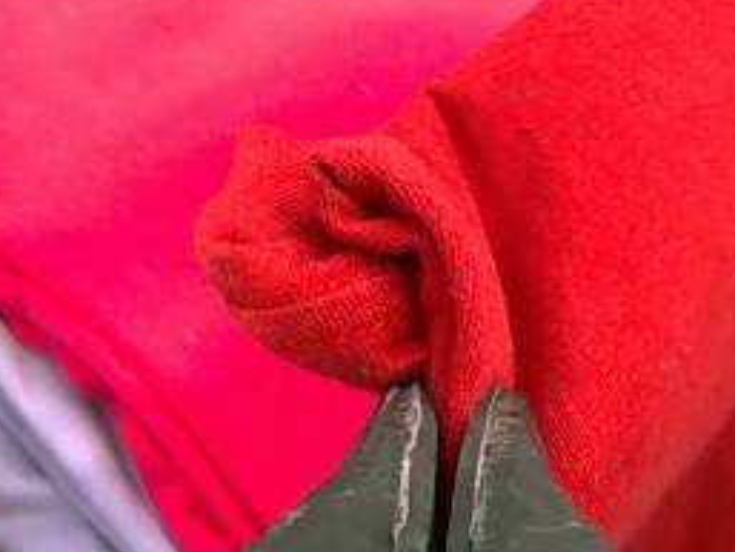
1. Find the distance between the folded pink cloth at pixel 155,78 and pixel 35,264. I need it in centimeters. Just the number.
6.4
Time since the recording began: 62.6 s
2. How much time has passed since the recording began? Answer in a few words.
62.6 s
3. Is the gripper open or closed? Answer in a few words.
Closed on red fabric
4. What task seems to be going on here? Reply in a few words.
Picking up or handling cloth
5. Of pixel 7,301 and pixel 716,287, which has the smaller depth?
pixel 716,287
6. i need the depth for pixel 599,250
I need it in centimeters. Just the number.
14.8
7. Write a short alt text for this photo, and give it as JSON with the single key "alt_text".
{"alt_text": "Two dark gripper fingers pinching a bunched fold of red fabric, with bright pink and pale lavender fabric behind"}
